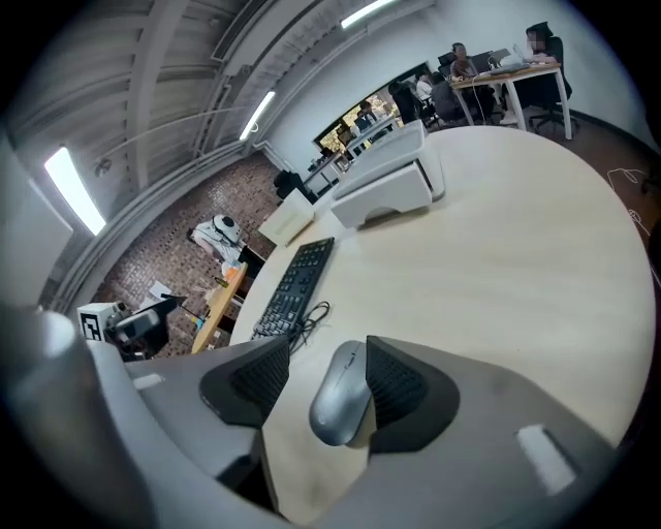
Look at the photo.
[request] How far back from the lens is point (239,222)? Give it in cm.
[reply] Approximately 295.2 centimeters.
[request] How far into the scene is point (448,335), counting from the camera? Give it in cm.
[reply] Approximately 10.7 centimeters.
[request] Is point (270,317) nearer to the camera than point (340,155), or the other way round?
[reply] Point (270,317).
